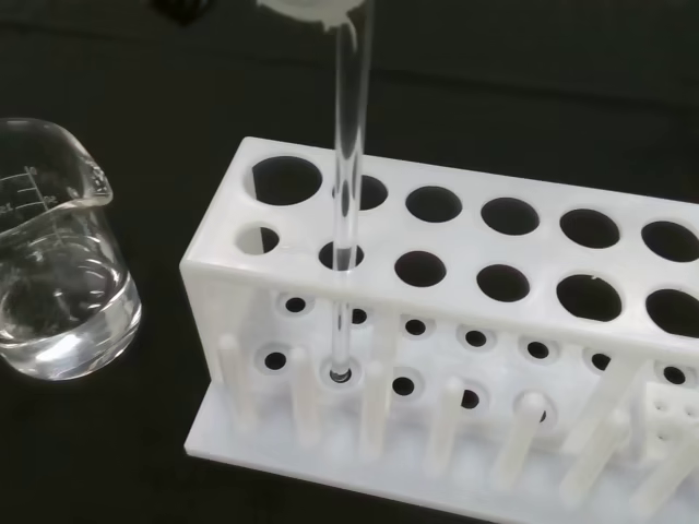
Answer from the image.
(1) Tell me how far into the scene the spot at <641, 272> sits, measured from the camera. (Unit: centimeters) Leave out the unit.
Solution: 23.0
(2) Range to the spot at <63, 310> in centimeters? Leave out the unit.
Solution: 27.1
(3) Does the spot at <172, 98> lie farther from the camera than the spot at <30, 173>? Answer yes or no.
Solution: yes
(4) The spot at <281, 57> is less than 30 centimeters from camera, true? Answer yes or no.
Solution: no
